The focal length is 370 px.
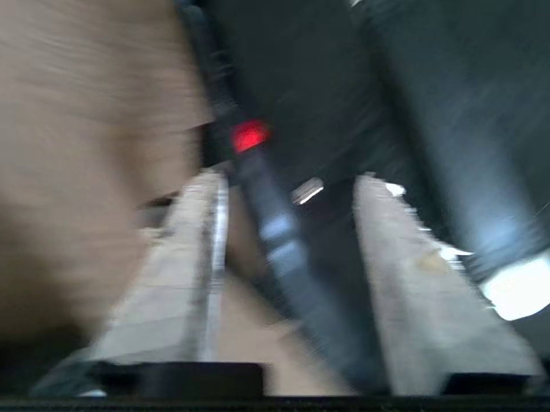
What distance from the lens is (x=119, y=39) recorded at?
353 millimetres

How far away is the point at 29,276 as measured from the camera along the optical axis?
444 mm

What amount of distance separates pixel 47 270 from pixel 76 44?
26.4 cm

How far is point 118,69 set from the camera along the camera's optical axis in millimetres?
359

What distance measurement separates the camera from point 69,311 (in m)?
0.44

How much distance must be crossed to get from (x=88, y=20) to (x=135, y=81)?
0.08 metres

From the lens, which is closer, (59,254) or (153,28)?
(153,28)

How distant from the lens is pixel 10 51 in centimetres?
38.6

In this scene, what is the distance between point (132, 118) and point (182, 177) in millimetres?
78

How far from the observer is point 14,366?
1.560 feet

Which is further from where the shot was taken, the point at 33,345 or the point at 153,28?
the point at 33,345

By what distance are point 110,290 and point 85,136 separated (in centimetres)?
17.5

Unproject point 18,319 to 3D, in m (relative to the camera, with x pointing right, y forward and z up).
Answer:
(-0.334, 0.463, -0.148)

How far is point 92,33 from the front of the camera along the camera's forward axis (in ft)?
1.18

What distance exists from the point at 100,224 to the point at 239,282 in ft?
0.56

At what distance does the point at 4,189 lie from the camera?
0.43 m

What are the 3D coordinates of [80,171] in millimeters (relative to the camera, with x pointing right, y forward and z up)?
(-212, 394, 38)

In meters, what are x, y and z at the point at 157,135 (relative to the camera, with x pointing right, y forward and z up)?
(-0.117, 0.363, 0.070)

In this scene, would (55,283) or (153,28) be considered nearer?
(153,28)

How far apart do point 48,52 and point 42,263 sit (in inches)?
9.56

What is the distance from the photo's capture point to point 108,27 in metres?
0.35
